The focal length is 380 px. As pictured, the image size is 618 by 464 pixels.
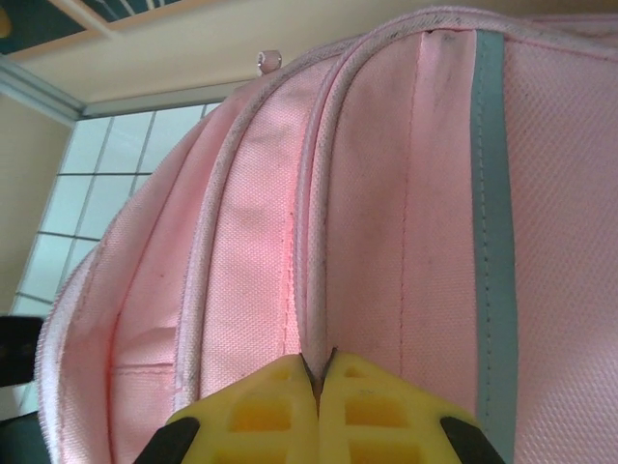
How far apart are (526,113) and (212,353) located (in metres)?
0.124

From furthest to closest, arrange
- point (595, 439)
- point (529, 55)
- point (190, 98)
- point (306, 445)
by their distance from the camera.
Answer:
point (190, 98), point (529, 55), point (595, 439), point (306, 445)

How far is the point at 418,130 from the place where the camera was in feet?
0.417

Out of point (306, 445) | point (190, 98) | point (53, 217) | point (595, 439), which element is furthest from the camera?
point (53, 217)

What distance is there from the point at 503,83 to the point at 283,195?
0.082 metres

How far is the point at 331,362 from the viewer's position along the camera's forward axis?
83 millimetres

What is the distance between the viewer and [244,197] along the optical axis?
0.407ft

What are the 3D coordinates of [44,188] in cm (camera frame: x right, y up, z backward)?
(-45.0, 8.2, -64.4)

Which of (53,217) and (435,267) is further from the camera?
(53,217)

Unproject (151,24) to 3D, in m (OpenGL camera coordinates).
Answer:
(-0.178, 0.239, -0.427)

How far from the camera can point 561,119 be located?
0.120 m

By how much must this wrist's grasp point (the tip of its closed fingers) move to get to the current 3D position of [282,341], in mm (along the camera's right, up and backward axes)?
(-10, 4, -16)

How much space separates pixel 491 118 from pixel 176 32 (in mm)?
416

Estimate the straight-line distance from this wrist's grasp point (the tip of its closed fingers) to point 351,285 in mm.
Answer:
27

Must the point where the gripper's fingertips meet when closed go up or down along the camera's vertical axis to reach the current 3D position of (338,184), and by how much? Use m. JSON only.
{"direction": "up", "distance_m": 0.049}

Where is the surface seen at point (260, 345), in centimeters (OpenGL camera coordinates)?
(-1.4, -3.2, -11.0)

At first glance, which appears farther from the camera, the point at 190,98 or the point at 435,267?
the point at 190,98

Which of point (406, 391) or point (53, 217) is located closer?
point (406, 391)

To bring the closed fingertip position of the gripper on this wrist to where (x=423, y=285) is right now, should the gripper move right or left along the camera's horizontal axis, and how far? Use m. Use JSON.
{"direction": "right", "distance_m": 0.033}

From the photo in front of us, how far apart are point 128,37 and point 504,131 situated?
1.588 ft

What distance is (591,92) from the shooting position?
0.119 m

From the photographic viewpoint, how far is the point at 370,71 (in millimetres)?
121

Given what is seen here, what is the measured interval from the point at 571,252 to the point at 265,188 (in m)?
0.095

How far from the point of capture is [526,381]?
0.109 m

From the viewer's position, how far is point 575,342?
0.109 m

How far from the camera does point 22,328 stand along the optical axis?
0.237 metres

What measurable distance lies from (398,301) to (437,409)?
52 mm
